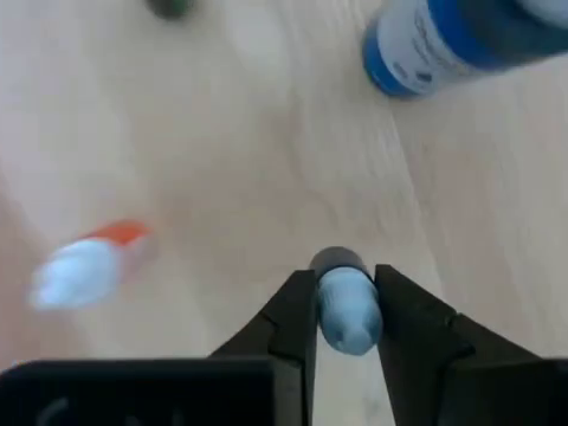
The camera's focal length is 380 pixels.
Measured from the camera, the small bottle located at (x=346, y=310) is 8 cm away.
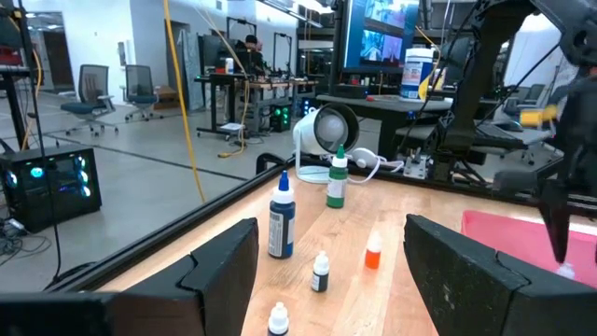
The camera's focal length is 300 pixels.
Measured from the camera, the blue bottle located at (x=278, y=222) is 38 cm away.
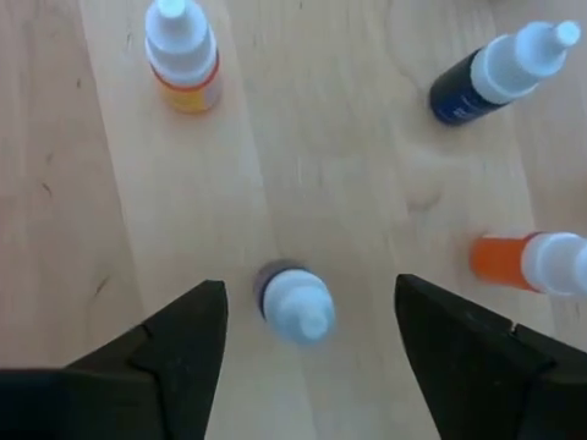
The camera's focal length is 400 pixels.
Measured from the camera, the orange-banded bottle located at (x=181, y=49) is 9 cm away.
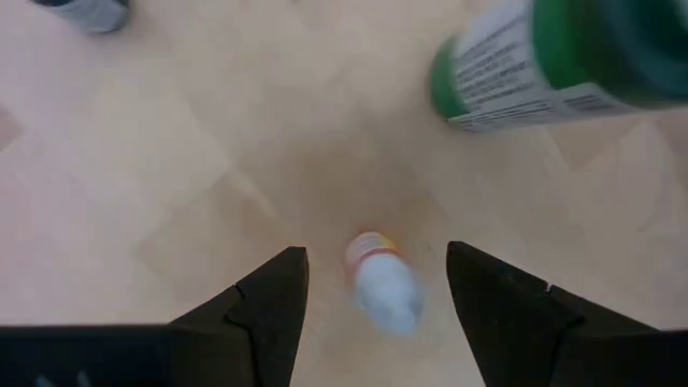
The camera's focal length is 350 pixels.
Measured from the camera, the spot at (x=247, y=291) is 7 cm away.
